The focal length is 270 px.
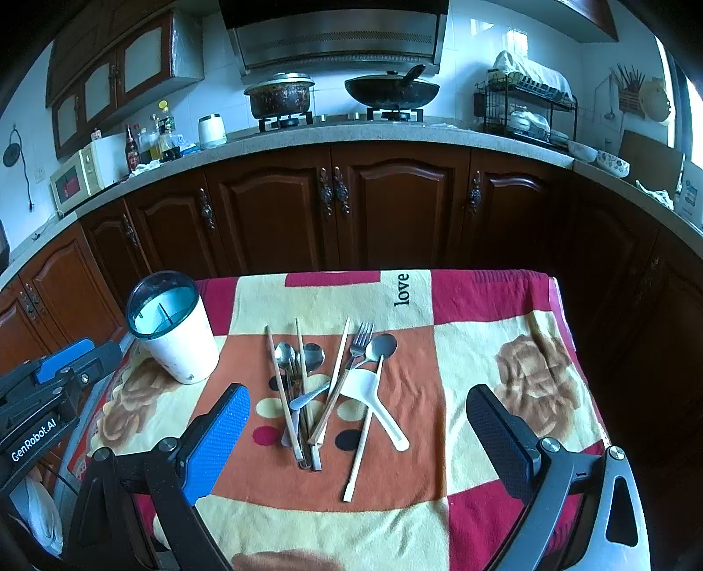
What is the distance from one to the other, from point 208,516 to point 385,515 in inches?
7.80

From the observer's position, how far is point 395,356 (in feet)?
1.26

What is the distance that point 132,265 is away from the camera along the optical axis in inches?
34.22

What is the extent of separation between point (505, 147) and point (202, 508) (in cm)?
100.0

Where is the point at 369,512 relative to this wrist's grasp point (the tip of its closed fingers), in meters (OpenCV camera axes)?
(0.015, 0.169, 0.094)

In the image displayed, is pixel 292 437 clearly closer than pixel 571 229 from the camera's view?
Yes

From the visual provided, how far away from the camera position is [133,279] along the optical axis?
36.11 inches

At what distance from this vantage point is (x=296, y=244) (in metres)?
0.84

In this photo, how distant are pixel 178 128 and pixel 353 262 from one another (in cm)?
123.0

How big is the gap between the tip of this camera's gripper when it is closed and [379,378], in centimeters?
23.1

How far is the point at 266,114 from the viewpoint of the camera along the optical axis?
712mm

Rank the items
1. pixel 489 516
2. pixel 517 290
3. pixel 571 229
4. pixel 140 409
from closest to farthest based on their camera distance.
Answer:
pixel 489 516 → pixel 140 409 → pixel 517 290 → pixel 571 229

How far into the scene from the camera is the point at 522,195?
0.69m

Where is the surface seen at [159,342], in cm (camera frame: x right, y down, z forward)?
(-24.6, 3.9, 27.9)

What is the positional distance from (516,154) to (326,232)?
64.1 centimetres

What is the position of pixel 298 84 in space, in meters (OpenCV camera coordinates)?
(-0.184, -0.757, 0.652)

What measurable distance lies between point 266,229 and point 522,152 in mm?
833

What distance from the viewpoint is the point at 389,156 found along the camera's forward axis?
2.150 feet

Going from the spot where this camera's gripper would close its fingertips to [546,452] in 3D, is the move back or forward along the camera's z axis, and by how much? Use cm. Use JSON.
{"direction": "back", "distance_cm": 6.9}

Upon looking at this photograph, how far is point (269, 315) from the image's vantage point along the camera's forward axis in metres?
0.44

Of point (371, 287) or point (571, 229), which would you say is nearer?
point (371, 287)

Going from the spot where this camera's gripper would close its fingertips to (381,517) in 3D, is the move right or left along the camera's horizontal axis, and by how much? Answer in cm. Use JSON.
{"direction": "right", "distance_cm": 2.7}

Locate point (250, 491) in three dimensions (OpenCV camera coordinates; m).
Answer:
(-0.115, 0.200, 0.239)

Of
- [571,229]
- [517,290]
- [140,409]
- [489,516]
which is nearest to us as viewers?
[489,516]

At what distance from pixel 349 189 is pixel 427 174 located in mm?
230

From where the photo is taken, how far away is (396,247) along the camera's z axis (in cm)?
84.2

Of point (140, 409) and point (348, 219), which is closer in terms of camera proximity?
point (140, 409)
